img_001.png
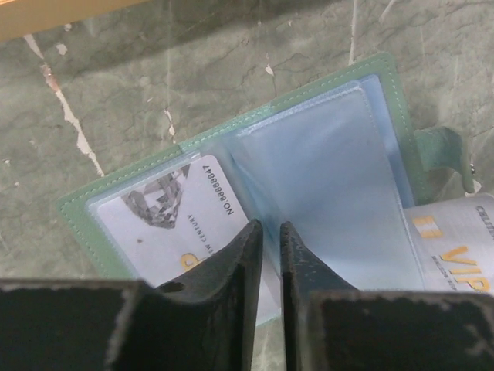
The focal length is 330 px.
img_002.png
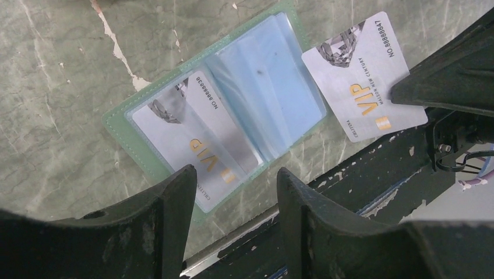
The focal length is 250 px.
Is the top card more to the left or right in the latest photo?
Right
